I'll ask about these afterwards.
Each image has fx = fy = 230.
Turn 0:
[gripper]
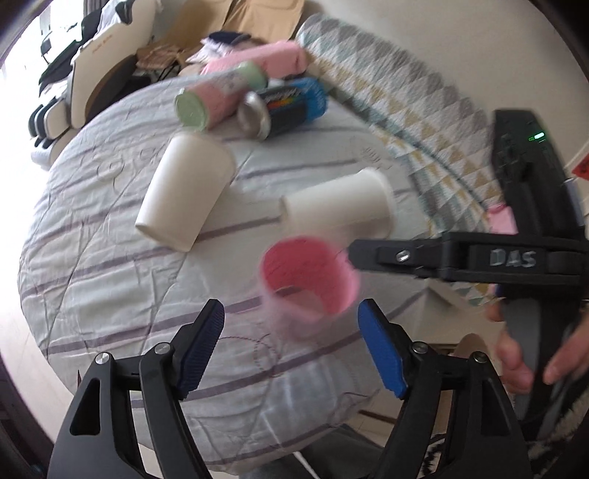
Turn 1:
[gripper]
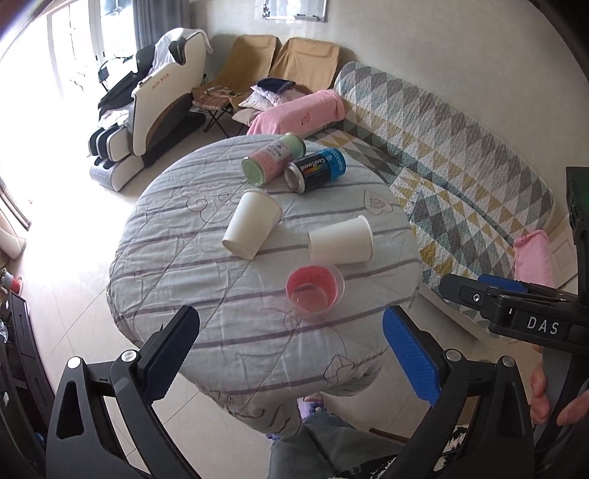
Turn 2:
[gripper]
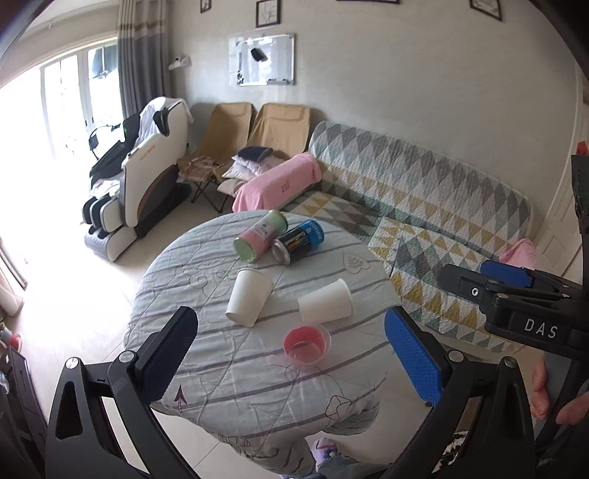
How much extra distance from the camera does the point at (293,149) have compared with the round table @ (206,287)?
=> About 112.3 cm.
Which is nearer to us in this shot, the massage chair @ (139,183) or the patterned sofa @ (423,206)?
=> The patterned sofa.
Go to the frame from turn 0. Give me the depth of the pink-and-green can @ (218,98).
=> About 21.4 cm.
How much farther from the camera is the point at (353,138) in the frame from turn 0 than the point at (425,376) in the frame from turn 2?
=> 23.7 cm.
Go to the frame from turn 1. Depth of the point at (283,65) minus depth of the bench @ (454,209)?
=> About 36.6 cm.
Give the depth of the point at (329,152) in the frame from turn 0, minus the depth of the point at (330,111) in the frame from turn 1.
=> -84.6 cm.
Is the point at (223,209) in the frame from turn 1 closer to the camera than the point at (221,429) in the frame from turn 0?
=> No.
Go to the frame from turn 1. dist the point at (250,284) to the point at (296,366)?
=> About 13.1 cm.
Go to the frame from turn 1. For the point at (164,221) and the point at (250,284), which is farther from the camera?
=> The point at (164,221).
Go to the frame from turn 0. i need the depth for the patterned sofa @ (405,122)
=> About 91.6 cm.
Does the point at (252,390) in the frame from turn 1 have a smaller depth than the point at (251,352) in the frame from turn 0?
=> No.
